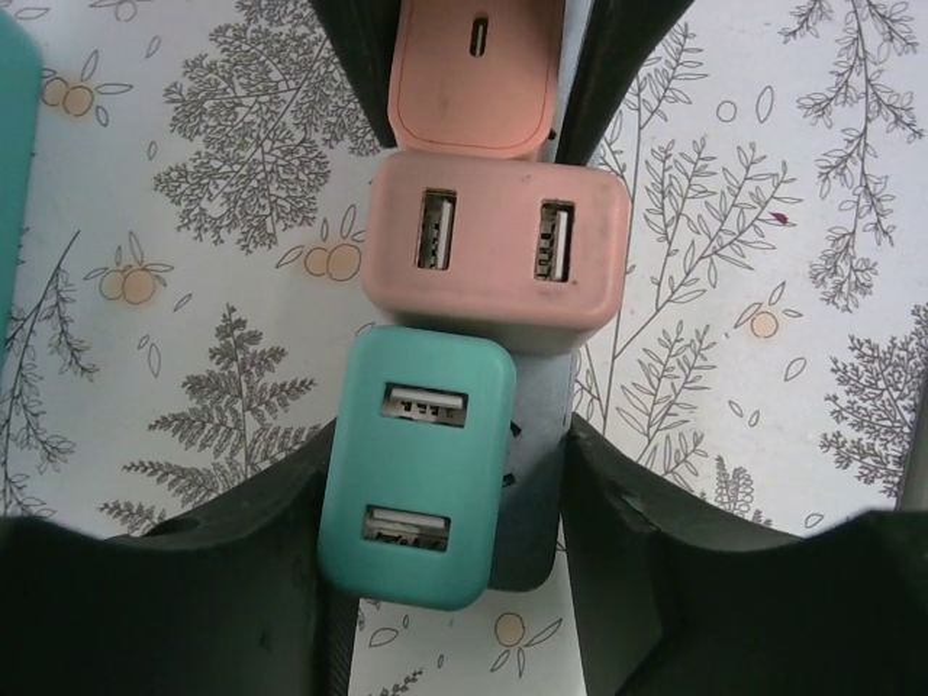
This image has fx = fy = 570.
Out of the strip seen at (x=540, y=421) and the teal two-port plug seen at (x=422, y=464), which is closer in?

the teal two-port plug

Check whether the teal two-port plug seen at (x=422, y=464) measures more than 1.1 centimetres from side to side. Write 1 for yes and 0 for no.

1

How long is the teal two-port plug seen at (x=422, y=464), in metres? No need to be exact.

about 0.04 metres

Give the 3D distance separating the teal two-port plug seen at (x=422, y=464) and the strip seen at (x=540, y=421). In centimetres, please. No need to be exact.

about 4 centimetres

